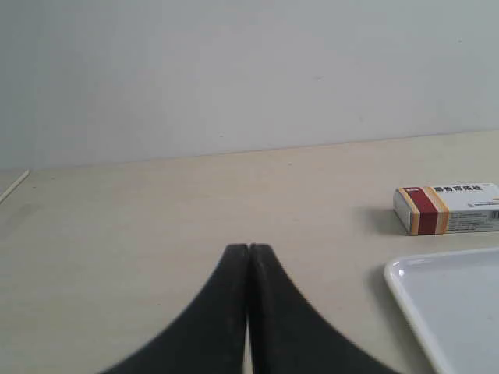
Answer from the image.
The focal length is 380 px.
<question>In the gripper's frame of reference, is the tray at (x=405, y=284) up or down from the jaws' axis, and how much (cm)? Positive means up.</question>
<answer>-16.1</answer>
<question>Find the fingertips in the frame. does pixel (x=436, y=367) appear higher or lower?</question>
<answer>Lower</answer>
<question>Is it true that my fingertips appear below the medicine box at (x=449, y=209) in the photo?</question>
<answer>Yes</answer>
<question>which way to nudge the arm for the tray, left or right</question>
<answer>right</answer>
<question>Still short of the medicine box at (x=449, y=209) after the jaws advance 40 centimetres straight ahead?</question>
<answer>No</answer>
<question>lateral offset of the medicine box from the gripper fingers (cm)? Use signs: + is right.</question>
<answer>22.2</answer>
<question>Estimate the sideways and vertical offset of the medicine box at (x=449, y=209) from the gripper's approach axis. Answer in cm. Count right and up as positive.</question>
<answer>22.2, -12.0</answer>
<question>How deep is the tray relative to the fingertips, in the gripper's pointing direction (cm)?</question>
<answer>20.8</answer>
